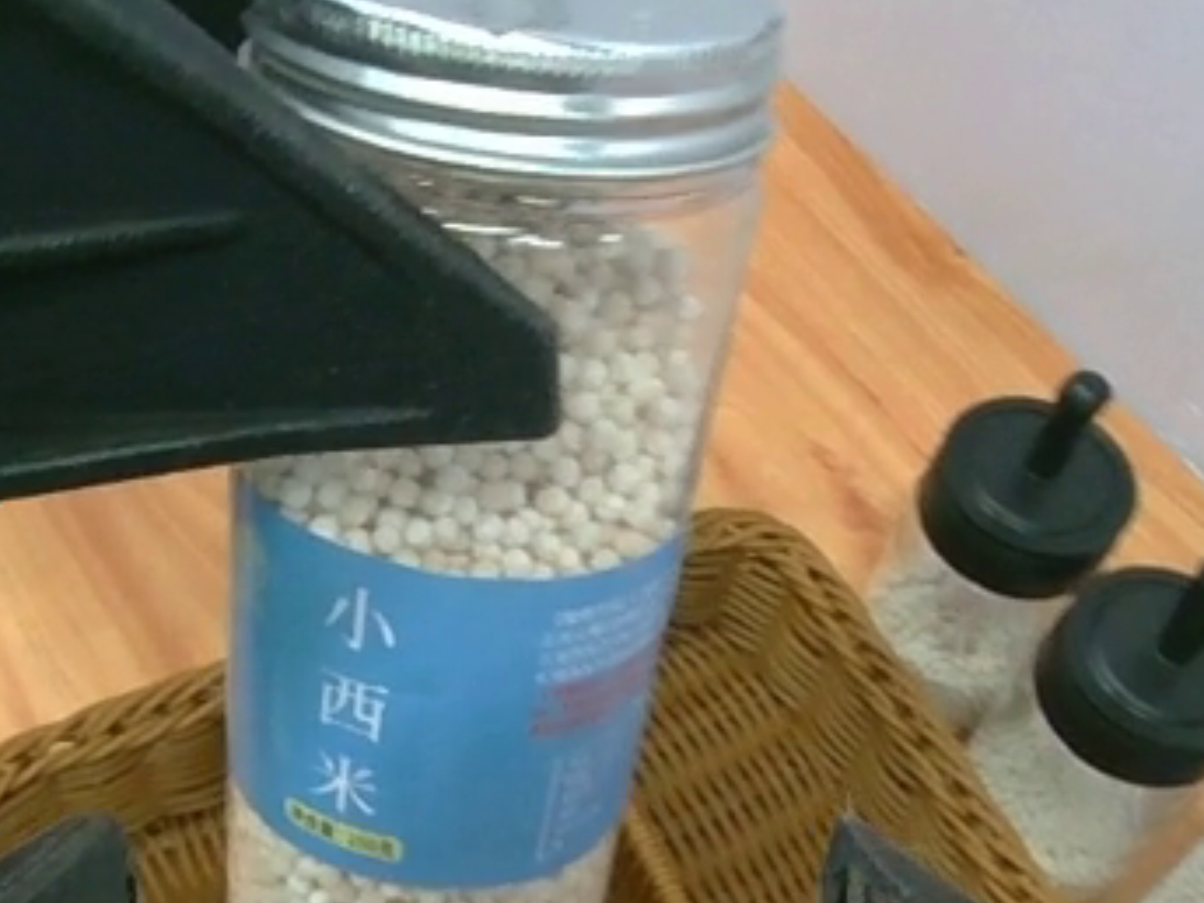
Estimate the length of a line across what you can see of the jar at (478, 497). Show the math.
Physical span ≈ 5.4 cm
Edge pixels: (237, 476), (690, 516)
Apparent span = √((690 − 237)² + (516 − 476)²) = 455 px
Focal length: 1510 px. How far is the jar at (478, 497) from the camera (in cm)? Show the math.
Distance = focal length × physical span / apparent span = 1510 × 5.4 / 455 = 17.9 cm
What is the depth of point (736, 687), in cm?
52.3
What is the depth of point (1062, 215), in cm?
61.1
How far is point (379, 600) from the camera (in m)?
0.176
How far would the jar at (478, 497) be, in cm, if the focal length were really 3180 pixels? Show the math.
Distance = focal length × physical span / apparent span = 3180 × 5.4 / 455 = 37.7 cm
